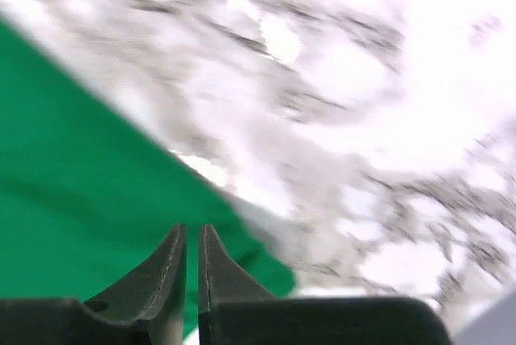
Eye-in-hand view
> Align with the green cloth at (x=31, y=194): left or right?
left
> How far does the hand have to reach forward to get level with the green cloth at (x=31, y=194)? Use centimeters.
4.0 cm
